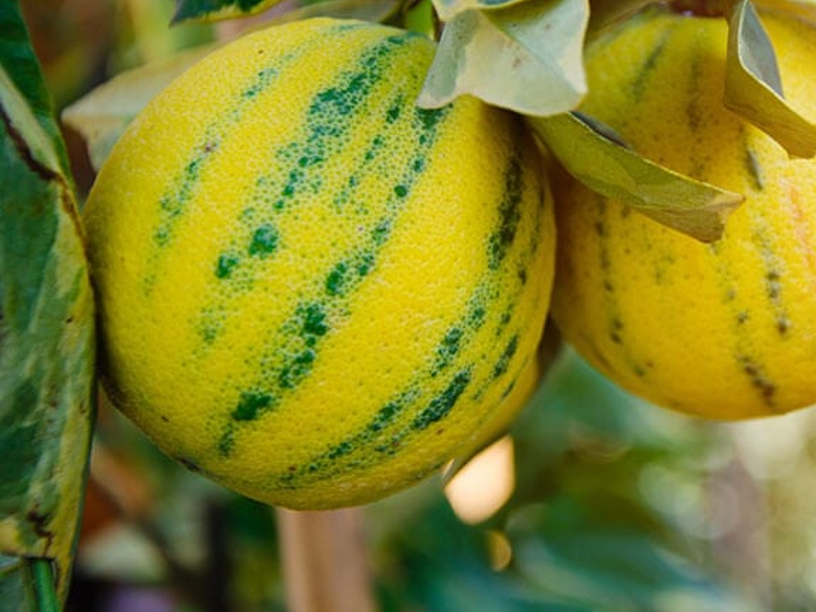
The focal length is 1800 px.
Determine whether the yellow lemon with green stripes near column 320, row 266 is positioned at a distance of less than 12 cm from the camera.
no
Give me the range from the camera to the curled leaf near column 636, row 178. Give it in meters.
0.267
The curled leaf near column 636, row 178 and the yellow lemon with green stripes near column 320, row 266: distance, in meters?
0.050
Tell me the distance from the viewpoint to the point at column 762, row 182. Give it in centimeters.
30.5
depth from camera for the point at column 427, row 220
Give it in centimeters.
27.9
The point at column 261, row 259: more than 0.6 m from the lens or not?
no
